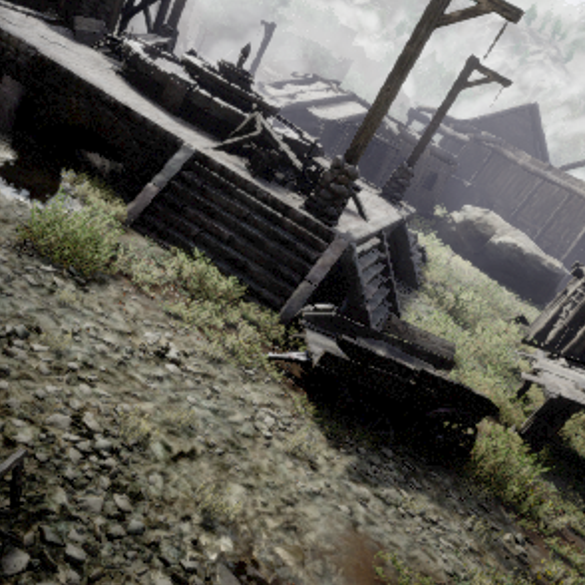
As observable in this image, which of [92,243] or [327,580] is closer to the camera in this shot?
[327,580]

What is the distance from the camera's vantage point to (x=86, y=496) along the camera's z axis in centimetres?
544

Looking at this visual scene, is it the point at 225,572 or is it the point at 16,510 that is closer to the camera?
the point at 16,510

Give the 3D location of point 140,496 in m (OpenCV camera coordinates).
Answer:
(-1.48, 1.98, 5.82)

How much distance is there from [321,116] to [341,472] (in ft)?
96.3

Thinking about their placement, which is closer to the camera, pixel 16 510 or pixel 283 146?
pixel 16 510

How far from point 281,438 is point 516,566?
11.9 ft

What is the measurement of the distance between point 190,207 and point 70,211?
2445 mm

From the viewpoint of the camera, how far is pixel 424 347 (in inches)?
458

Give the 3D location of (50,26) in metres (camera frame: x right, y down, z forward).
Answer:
(-7.05, -7.44, 19.27)

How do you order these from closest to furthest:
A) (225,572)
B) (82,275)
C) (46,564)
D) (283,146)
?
(46,564) → (225,572) → (82,275) → (283,146)

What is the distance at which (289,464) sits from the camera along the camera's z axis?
25.5 ft

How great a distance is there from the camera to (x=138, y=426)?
6.83 m

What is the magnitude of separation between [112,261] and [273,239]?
142 inches

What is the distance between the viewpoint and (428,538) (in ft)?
26.0

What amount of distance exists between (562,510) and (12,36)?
14474 mm

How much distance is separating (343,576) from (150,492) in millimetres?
2219

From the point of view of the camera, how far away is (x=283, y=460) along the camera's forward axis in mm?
7785

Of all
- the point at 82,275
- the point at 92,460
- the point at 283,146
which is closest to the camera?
the point at 92,460

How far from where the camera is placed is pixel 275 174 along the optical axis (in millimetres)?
16475

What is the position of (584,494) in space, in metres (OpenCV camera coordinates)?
(5.42, 3.86, 12.21)

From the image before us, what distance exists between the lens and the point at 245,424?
8093 mm

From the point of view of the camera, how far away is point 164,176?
13179mm
